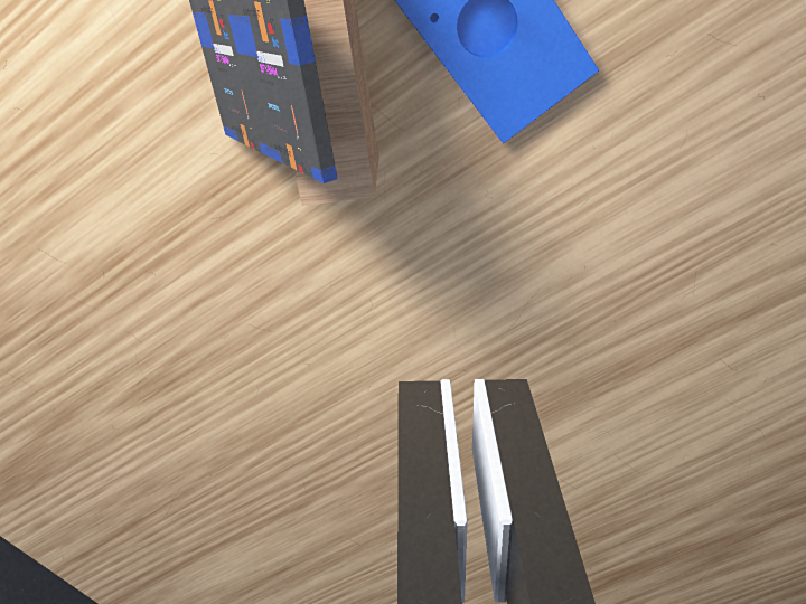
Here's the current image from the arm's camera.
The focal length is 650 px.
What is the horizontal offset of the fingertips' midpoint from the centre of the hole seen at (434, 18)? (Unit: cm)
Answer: 4
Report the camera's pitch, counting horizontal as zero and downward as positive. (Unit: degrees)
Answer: 60
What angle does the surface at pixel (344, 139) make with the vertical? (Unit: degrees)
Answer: 90
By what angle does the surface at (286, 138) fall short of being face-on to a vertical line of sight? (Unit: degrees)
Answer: 57
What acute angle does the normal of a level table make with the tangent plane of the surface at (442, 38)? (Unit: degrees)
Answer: 90
